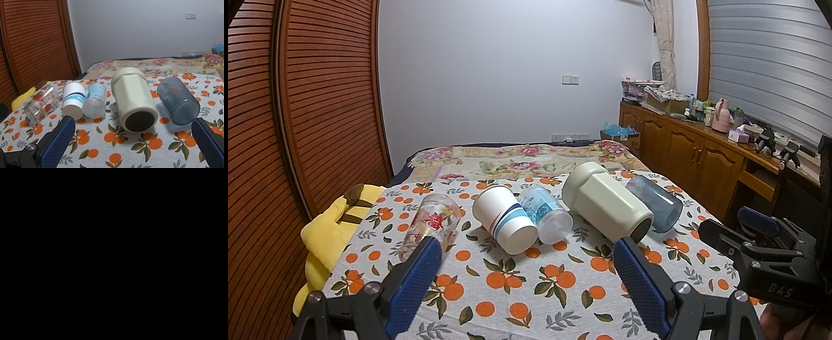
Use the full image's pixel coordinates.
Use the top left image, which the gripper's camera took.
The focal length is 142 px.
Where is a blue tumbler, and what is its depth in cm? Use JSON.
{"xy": [177, 100], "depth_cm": 25.4}
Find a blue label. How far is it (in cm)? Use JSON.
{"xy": [96, 91], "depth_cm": 32.6}
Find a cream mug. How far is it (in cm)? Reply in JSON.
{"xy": [135, 99], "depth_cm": 24.9}
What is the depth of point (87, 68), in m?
2.591
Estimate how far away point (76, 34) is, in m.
2.338
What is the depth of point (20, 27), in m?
0.722
